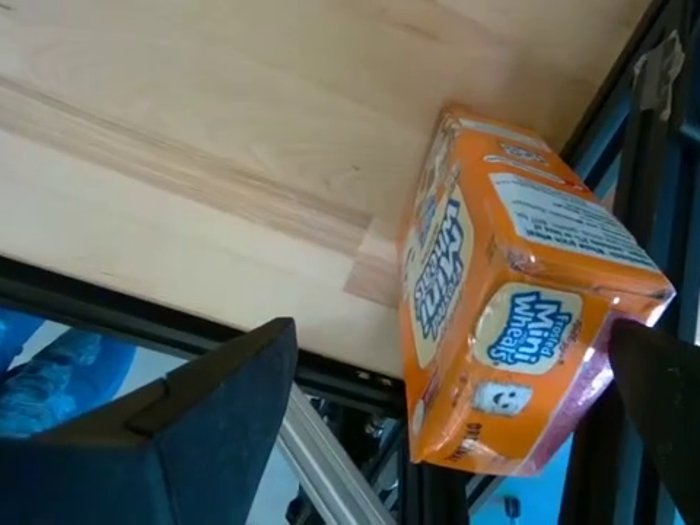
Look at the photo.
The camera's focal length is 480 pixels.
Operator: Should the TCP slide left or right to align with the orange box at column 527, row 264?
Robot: Right.
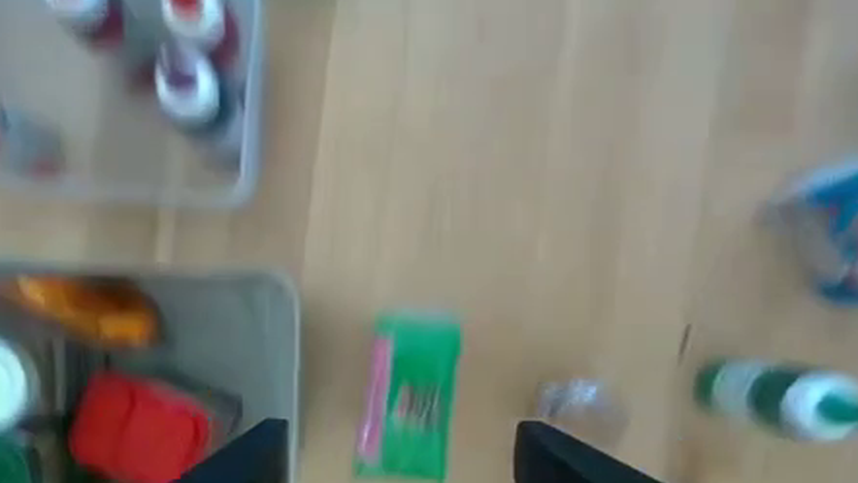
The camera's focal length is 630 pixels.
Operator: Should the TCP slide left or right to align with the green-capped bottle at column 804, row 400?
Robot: Right.
